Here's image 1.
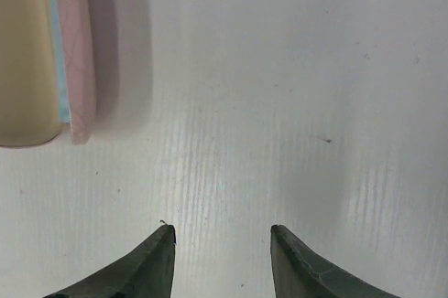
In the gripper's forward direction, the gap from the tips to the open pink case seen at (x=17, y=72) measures 12.8 centimetres.
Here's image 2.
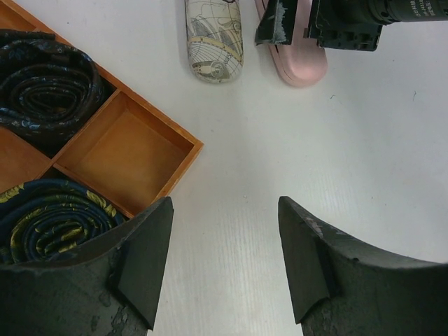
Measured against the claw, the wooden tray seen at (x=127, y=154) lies left.
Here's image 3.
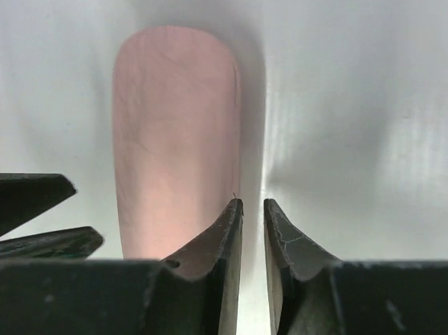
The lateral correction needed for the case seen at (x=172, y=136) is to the left.
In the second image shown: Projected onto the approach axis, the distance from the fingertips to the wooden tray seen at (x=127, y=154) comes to 10.3 centimetres.
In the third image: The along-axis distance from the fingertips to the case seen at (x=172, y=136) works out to 3.1 centimetres.
